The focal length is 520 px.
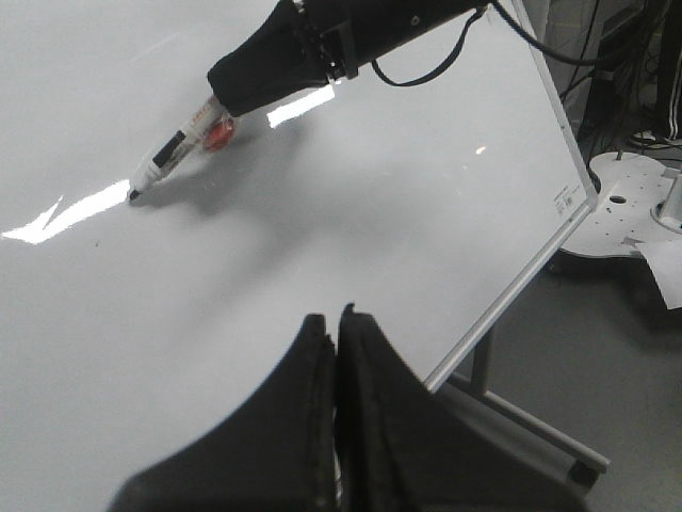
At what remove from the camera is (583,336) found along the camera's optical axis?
144.4cm

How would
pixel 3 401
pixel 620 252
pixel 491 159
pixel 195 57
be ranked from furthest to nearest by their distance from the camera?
pixel 620 252 → pixel 491 159 → pixel 195 57 → pixel 3 401

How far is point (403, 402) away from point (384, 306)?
0.42m

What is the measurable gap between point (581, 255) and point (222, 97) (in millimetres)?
1417

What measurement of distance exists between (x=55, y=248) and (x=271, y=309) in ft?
0.53

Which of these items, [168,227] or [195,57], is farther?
[195,57]

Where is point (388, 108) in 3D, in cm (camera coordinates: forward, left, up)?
(52.8, -4.7, 12.5)

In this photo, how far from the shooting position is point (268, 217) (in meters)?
0.43

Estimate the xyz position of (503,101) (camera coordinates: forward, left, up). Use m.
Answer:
(0.652, -0.201, 0.162)

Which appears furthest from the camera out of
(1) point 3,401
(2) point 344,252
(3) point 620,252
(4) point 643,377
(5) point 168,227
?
(3) point 620,252

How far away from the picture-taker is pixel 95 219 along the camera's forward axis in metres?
0.35

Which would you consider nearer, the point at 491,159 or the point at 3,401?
the point at 3,401

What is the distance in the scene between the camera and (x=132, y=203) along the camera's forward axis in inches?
14.51

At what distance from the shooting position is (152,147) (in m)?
0.38

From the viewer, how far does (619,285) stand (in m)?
1.60

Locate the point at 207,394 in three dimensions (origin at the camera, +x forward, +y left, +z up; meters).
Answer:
(0.385, 0.099, -0.118)

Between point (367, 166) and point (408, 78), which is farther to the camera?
point (408, 78)

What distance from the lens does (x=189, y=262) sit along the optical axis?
38.8 cm

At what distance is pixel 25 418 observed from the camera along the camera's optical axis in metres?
0.32

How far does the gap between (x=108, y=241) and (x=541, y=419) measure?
117.4cm

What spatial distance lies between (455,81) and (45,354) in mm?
481

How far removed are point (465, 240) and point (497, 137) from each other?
145mm

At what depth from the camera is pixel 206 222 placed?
400mm
